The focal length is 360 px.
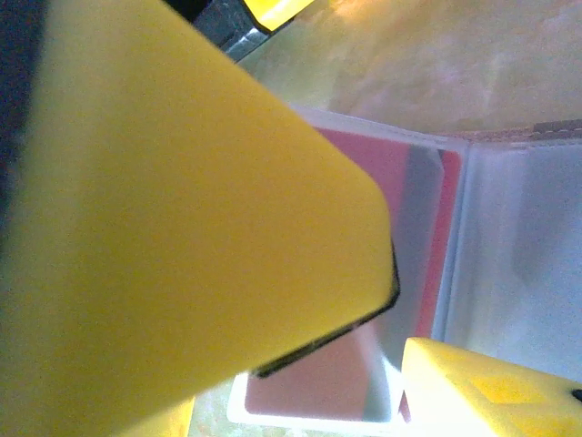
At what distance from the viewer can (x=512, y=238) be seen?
0.310ft

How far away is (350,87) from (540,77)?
0.075 m

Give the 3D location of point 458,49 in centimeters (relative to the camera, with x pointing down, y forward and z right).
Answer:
(-5.9, 12.2, 5.8)

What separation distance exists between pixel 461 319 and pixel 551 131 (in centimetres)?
5.9

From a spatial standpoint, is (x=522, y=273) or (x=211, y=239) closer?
(x=211, y=239)

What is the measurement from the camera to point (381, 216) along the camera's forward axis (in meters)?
0.042

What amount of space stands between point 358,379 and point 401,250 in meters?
0.038

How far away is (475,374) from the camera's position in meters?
0.071

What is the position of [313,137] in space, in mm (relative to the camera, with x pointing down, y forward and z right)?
(-8, 35, 2)

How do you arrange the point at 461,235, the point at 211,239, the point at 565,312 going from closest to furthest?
the point at 211,239
the point at 565,312
the point at 461,235

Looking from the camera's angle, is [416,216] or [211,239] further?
[416,216]

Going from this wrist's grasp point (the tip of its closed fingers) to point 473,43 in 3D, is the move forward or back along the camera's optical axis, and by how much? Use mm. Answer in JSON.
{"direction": "forward", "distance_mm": 26}

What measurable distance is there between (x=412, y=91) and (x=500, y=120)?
3.6 cm

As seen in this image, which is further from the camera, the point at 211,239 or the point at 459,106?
the point at 459,106

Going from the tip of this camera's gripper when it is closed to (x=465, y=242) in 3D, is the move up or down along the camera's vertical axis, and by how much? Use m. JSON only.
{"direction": "up", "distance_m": 0.030}

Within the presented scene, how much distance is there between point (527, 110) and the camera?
10.4cm

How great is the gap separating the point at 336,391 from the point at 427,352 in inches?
1.25

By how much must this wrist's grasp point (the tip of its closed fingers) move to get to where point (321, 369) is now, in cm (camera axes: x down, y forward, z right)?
(0.5, 0.5, 0.6)

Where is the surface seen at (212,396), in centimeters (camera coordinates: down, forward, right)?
(10.7, 21.3, -4.9)

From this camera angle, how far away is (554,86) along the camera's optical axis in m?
0.100

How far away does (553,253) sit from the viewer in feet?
0.286

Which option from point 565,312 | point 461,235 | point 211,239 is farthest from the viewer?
point 461,235

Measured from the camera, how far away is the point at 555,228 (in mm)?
88

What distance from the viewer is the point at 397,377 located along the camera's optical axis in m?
0.104

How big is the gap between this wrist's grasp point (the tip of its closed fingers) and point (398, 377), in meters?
0.033

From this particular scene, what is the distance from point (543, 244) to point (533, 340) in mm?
24

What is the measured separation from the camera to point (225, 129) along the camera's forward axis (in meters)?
0.028
